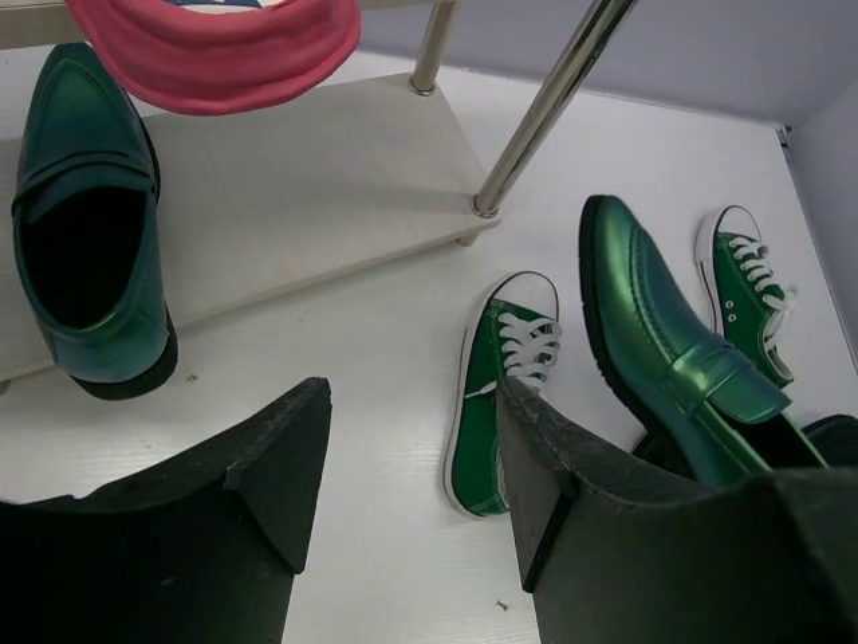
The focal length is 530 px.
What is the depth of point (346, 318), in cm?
52.7
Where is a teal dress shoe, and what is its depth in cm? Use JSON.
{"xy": [87, 258], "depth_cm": 33.7}
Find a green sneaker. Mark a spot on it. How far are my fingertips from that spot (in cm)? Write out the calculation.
Where the fingertips would meet: at (412, 386), depth ≈ 14.9 cm
Green sneaker: at (514, 332), depth ≈ 50.7 cm
Ahead = object depth - fingertip depth = 50.7 - 14.9 = 35.8 cm
Right of the fingertips ≈ 8.4 cm
Down from the fingertips ≈ -1.4 cm
Distance = √(ahead² + right² + down²) = √(35.8² + 8.4² + (-1.4)²) = 36.8 cm
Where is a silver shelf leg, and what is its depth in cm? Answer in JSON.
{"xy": [599, 23], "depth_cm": 34.0}
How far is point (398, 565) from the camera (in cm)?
46.4
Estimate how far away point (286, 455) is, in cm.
10.7
